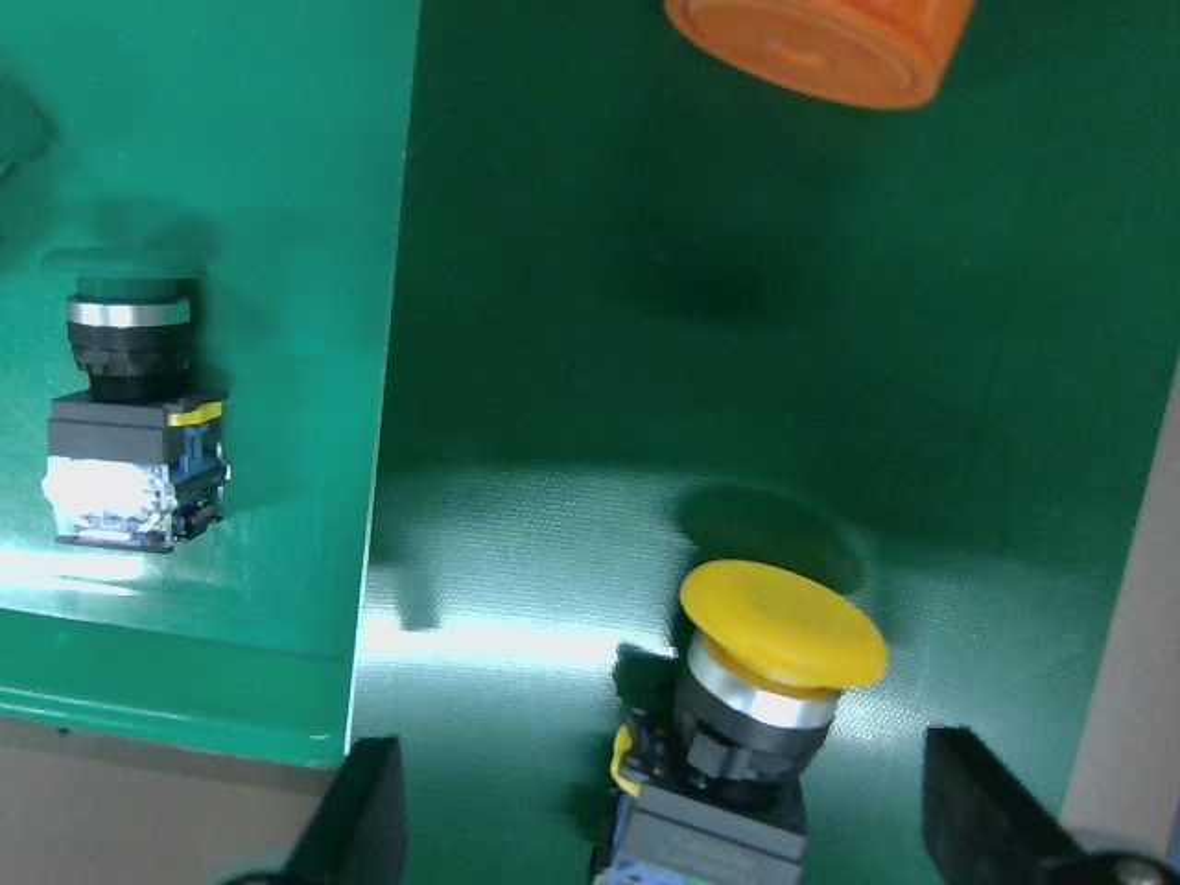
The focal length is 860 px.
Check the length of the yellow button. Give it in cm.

about 3.9 centimetres

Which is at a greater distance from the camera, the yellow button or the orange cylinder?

the yellow button

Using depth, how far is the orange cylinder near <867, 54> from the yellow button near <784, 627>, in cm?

about 9.4 centimetres

